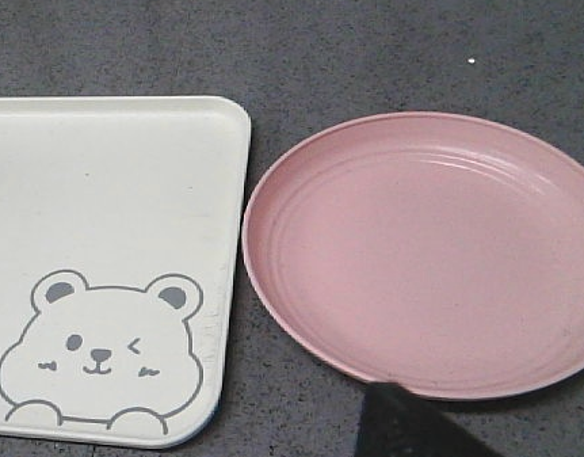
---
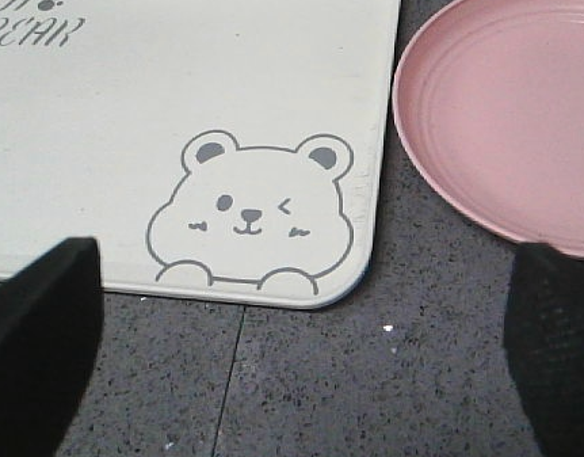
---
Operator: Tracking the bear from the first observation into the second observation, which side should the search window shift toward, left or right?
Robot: Right.
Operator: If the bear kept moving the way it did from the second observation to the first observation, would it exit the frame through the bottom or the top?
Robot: The bottom.
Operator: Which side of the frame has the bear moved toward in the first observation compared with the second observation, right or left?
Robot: Left.
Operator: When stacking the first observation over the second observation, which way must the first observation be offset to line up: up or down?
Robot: Up.
